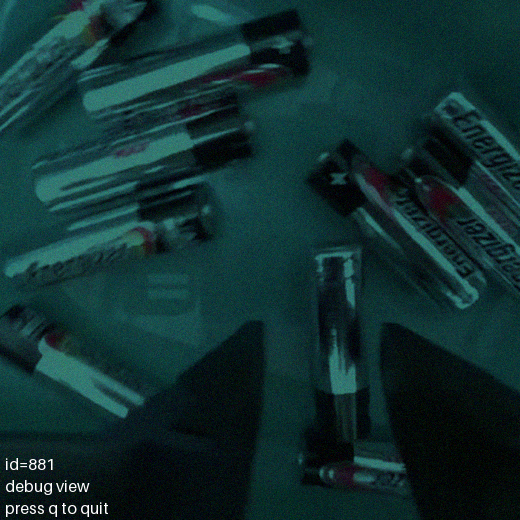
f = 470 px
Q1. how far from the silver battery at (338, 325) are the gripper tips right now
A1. 0.3 inches.

